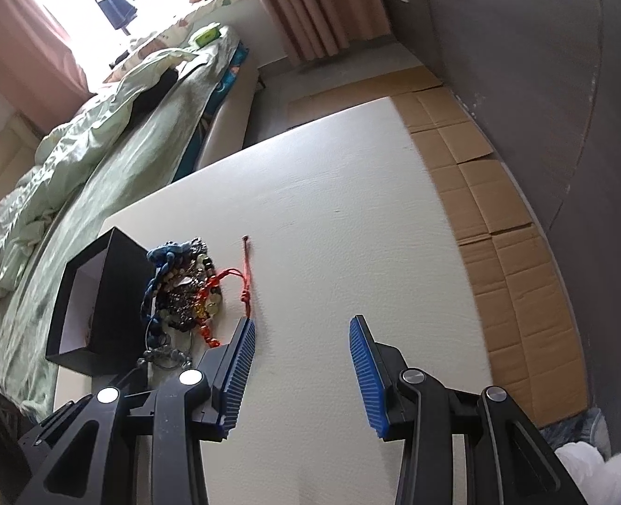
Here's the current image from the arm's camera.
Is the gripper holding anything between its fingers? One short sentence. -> No, there is nothing between its fingers.
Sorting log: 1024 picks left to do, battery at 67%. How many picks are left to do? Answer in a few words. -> 1024 picks left
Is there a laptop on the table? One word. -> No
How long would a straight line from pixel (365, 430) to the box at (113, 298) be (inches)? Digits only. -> 7.7
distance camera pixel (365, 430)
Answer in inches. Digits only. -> 4.6
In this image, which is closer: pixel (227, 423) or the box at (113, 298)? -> pixel (227, 423)
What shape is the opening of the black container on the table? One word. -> Rectangular
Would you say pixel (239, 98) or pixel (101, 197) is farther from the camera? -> pixel (239, 98)
